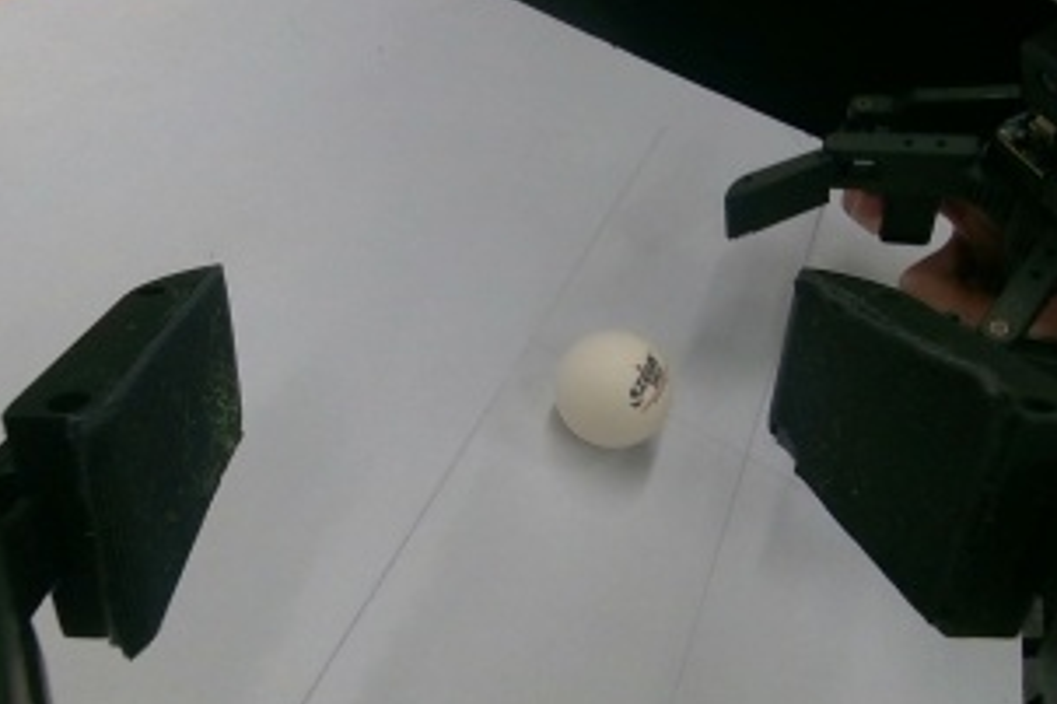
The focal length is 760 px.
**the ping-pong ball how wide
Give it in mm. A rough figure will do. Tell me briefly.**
37 millimetres

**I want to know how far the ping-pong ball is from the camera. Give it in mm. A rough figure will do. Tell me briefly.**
Around 247 millimetres.

